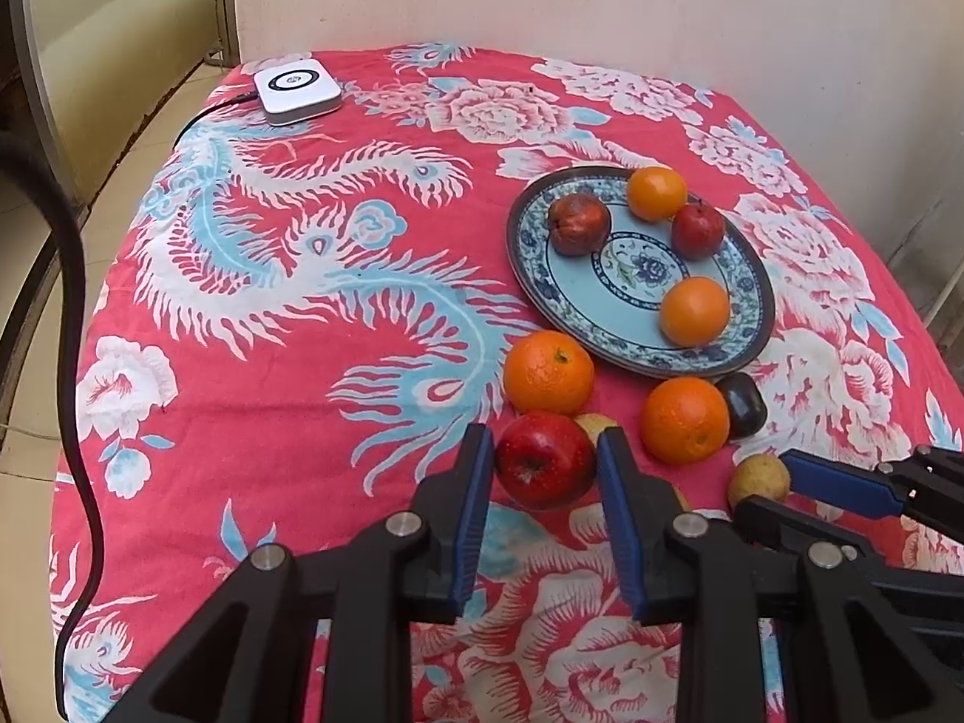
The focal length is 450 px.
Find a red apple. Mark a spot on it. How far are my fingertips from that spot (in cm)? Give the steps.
Where the fingertips would meet: at (539, 441), depth ≈ 13.1 cm
Red apple: at (545, 458), depth ≈ 11.9 cm
Forward = object depth − fingertip depth = 11.9 − 13.1 = -1.2 cm
Right of the fingertips ≈ 0.2 cm
Down from the fingertips ≈ 0.2 cm
Total distance = √(forward² + right² + down²) = √((-1.2)² + 0.2² + 0.2²) = 1.2 cm
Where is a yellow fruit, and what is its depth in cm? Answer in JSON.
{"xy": [760, 480], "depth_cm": 15.1}
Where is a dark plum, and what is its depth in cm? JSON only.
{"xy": [743, 404], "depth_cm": 17.4}
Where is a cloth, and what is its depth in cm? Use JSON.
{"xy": [279, 290], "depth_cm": 18.5}
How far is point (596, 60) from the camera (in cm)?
42.7
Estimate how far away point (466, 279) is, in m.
0.210
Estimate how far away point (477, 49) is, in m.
0.385
